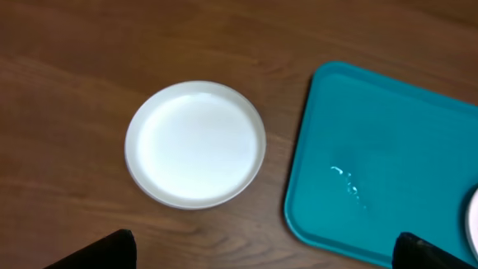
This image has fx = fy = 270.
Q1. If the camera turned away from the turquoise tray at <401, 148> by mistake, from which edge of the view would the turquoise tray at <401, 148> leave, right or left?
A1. Right.

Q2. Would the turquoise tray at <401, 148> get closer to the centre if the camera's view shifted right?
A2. Yes.

